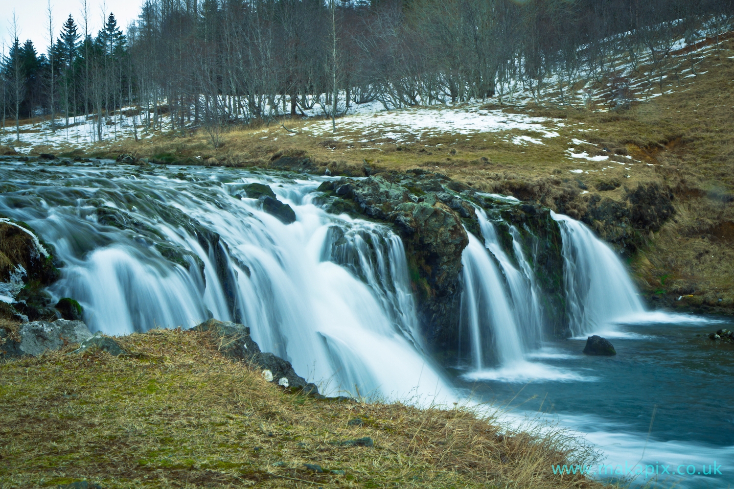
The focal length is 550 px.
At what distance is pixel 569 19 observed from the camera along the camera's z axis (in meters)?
57.5

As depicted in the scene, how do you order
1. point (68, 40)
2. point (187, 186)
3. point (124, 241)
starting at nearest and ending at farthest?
point (124, 241)
point (187, 186)
point (68, 40)

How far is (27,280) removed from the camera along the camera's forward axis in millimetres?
6617

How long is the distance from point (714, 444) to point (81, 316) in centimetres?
881

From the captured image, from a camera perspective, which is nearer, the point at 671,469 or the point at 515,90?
the point at 671,469

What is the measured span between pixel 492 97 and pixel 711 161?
2375 centimetres

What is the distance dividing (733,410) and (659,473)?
372 cm

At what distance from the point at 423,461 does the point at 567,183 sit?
18.9 meters

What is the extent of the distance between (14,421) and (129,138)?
48676mm

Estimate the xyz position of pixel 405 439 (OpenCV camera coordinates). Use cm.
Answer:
(29, 148, 414)

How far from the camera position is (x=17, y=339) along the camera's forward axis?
5086mm

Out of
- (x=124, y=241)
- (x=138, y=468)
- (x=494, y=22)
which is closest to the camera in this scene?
(x=138, y=468)

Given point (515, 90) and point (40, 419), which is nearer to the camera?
point (40, 419)

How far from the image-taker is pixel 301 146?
2889 cm

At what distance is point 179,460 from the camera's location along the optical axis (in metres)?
3.26

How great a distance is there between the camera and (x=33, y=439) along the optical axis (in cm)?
338

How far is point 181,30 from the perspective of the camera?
2341 inches

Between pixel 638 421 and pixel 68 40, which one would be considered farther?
pixel 68 40

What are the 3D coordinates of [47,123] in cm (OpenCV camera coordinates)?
(-3741, -1420, 6381)

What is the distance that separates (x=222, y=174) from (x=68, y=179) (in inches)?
258

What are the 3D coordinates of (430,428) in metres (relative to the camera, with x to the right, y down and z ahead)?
(0.52, 1.51, 4.46)

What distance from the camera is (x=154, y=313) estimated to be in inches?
295

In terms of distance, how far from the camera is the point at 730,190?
2303cm
